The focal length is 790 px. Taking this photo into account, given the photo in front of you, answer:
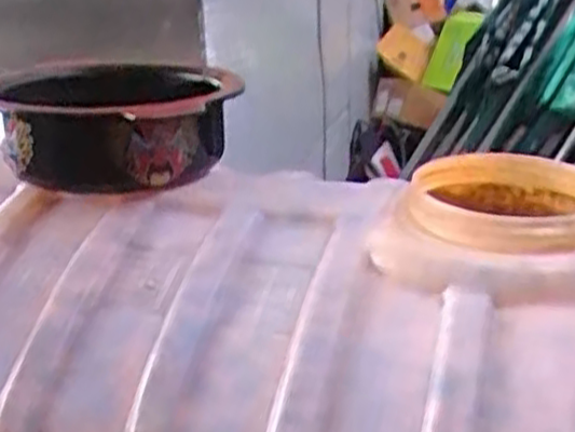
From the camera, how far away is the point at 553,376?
751 millimetres

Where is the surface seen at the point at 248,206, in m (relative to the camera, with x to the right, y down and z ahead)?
(-0.052, -0.012, 1.060)

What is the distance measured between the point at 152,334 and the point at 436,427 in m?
0.32

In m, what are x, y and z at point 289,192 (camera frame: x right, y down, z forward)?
(0.003, -0.032, 1.078)

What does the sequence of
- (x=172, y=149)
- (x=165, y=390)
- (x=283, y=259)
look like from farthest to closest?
(x=172, y=149), (x=283, y=259), (x=165, y=390)

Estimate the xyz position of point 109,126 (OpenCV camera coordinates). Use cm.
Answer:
(-20.8, -10.4, 93.4)

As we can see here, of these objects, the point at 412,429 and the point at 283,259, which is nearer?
the point at 412,429

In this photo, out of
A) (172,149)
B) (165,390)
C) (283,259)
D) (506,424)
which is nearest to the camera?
(506,424)

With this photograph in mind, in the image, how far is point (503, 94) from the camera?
2.60 metres

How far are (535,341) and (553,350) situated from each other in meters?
0.02

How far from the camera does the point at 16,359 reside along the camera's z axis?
2.889 feet

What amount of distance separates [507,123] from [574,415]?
1.93 metres

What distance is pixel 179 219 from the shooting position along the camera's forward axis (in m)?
1.02

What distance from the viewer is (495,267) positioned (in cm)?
87.1

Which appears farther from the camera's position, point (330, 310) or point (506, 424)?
point (330, 310)

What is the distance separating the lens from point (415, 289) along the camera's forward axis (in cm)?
86.1

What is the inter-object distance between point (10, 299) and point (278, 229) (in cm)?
33.2

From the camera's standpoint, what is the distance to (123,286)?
0.93 m

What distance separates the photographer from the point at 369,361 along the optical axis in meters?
0.82

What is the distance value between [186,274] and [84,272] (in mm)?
119

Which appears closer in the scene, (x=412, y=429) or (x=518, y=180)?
(x=412, y=429)

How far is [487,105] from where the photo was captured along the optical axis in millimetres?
2787

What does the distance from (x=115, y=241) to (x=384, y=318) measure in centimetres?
35.9
